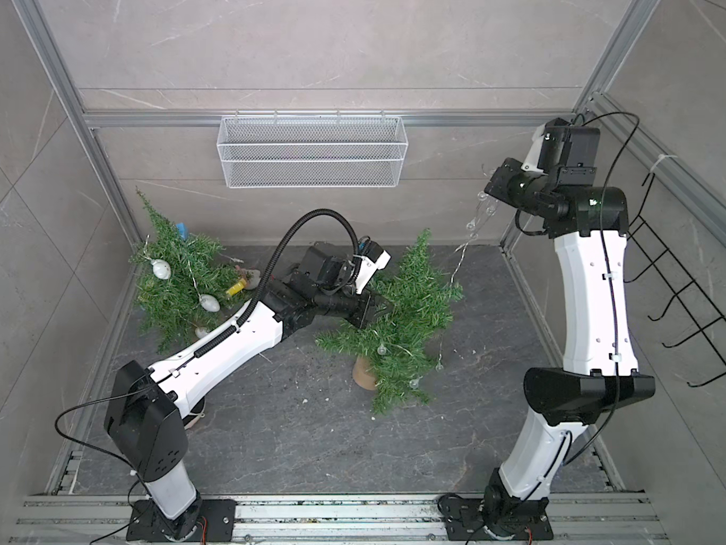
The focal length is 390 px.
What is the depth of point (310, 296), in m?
0.600
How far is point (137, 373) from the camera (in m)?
0.457
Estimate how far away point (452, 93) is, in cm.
90.8
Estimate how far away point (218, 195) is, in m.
1.127
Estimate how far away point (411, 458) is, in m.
0.830
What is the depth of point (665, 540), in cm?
73.9
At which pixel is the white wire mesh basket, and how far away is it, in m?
(262, 159), 0.899 m
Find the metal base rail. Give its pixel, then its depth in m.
(626, 520), 0.768 m
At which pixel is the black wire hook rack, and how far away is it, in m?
(681, 290), 0.696 m
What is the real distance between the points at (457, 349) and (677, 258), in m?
0.466
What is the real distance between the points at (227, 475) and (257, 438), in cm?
9.2
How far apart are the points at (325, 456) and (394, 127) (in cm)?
77.5
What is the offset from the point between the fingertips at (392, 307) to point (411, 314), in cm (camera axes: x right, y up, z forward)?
3.8, -1.4, 0.9
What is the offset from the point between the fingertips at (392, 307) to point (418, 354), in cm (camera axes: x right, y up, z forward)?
3.8, -8.1, -4.1
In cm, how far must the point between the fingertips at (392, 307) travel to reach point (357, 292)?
10.4
